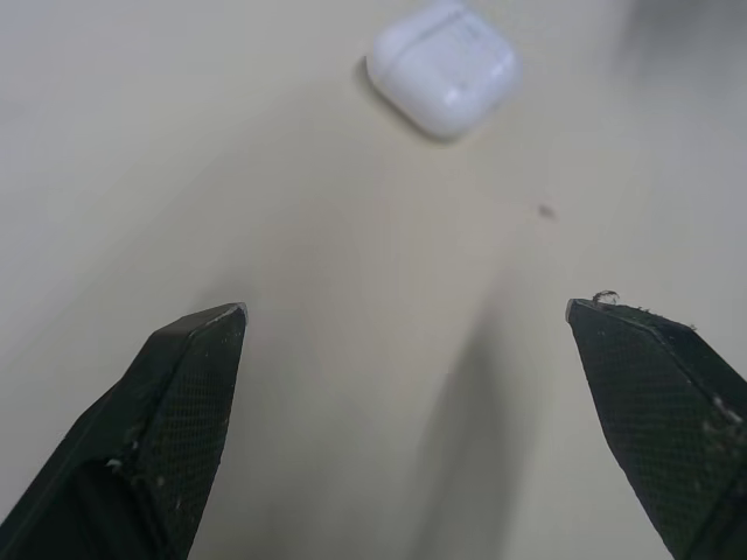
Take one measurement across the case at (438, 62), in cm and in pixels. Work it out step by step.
True size ~ 4.5 cm
Opposite edges: (397, 22), (490, 111)
Size in pixels = sqrt((490 - 397)**2 + (111 - 22)**2) = 129 px
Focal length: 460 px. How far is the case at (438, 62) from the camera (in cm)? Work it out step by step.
Distance = focal length * true size / size in pixels = 460 * 4.5 / 129 = 16.0 cm
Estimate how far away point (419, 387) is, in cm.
12.1
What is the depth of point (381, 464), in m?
0.110
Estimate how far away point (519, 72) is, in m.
0.175
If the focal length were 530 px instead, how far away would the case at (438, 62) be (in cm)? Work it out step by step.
Distance = focal length * true size / size in pixels = 530 * 4.5 / 129 = 18.5 cm
